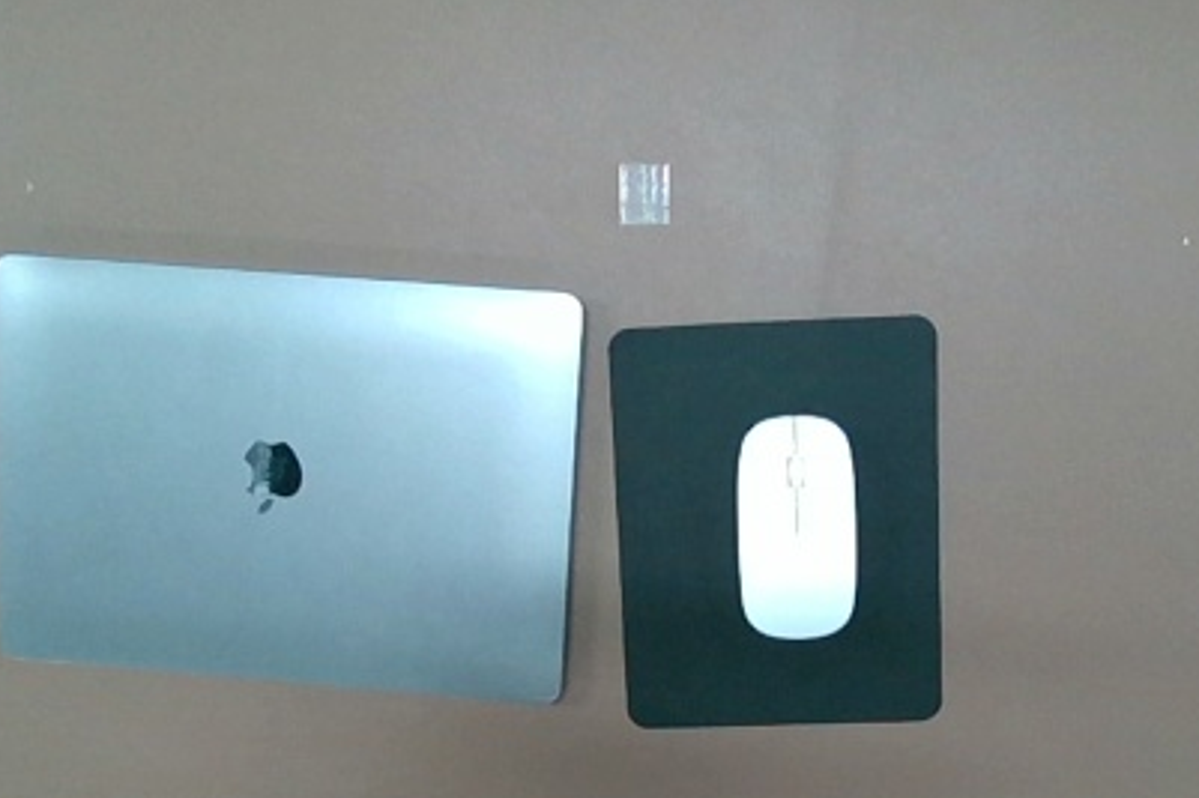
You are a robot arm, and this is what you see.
Query: If the white mouse were laid flat and centered on top of the silver laptop, would it overhang the edges?
Result: no
Query: Suppose the white mouse and the silver laptop trade spots. Would the white mouse then be the one farther right in the image?
Result: no
Query: In the camera image, which one lacks the other on its right side: the silver laptop or the white mouse?
Result: the white mouse
